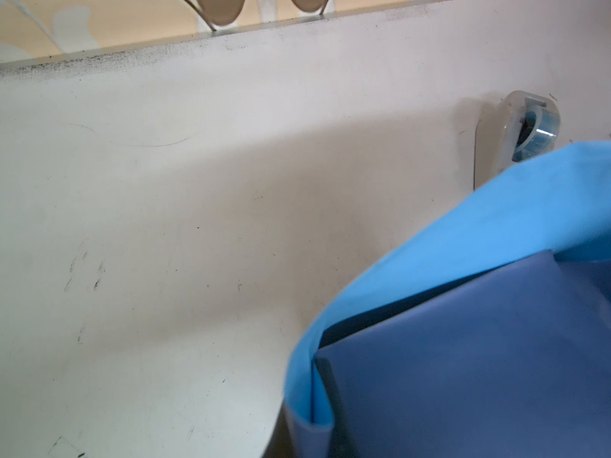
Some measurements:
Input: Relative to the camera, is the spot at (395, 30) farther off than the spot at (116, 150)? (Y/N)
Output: Y
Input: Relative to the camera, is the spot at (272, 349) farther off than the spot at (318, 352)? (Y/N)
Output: Y
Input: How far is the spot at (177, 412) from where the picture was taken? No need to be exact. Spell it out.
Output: two hundred seven millimetres
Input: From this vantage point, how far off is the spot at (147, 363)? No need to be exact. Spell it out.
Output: two hundred eighteen millimetres
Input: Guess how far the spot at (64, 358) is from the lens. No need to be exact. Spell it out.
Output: two hundred eighteen millimetres
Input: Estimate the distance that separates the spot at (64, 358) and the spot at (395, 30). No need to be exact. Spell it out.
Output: five hundred twelve millimetres
